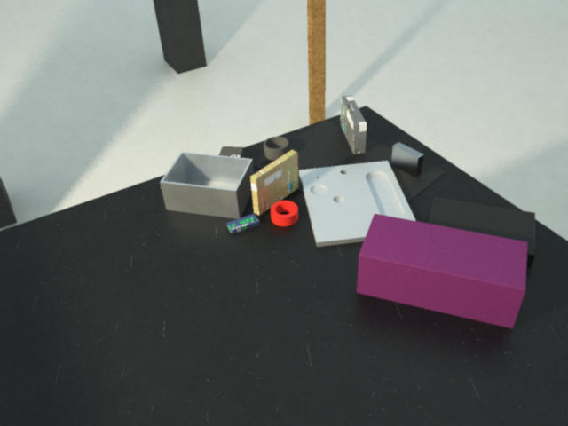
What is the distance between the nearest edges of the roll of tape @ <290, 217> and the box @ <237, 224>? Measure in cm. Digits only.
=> 2.3
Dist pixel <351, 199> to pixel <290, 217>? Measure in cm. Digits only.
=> 12.1
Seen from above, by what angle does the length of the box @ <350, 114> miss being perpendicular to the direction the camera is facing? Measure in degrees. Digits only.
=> 82
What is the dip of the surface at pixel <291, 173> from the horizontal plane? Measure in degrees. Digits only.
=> 90
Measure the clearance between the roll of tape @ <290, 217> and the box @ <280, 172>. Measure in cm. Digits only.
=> 1.2
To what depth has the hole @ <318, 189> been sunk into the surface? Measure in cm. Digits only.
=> 0.5
